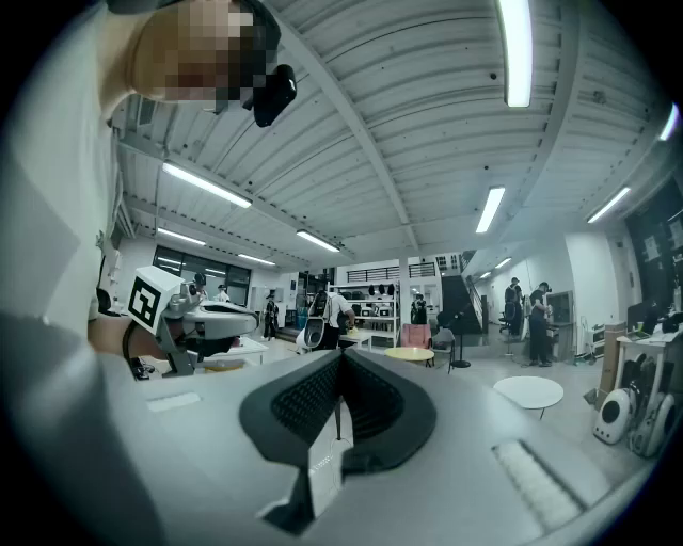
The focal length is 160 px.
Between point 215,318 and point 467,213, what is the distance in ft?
11.361

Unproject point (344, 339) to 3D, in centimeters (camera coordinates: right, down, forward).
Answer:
(1.8, 117.2, 260.0)

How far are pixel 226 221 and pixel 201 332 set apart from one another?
13.129ft

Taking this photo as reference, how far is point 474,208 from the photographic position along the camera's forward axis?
229.4cm

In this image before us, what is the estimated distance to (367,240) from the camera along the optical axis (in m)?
4.060

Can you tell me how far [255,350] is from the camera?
1.423 m

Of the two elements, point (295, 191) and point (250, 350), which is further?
point (295, 191)

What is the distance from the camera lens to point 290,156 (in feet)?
5.380

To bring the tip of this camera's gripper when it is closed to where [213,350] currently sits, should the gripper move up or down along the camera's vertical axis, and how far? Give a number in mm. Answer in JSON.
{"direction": "down", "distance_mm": 69}

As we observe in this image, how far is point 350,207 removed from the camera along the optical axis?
106.31 inches

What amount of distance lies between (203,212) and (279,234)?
1.795m

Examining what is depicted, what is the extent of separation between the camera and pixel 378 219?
9.966 feet

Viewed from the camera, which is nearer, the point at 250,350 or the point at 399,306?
the point at 250,350

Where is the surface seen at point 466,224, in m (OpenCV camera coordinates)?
(2.591, -0.966, 2.827)

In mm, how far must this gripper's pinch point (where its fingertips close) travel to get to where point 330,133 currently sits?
1928

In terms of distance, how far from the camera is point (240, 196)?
5.904 ft

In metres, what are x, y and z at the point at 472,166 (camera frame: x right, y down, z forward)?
(1.618, -1.302, 1.489)

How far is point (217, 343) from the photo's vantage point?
19.3 centimetres

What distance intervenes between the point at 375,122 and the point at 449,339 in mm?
3642

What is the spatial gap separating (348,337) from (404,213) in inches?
88.61

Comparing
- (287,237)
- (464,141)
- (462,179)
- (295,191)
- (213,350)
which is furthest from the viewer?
(287,237)

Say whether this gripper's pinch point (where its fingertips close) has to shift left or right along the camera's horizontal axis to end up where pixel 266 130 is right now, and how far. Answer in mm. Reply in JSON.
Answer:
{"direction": "left", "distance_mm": 788}

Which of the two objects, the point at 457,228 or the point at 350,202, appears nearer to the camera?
the point at 350,202

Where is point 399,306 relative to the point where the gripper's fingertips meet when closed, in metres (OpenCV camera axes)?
(1.516, 0.912, 4.008)

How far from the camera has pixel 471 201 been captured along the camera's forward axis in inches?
83.62

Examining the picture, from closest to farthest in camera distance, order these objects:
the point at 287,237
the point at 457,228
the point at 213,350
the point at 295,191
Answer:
the point at 213,350 < the point at 295,191 < the point at 457,228 < the point at 287,237

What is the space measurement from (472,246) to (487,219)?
184.3cm
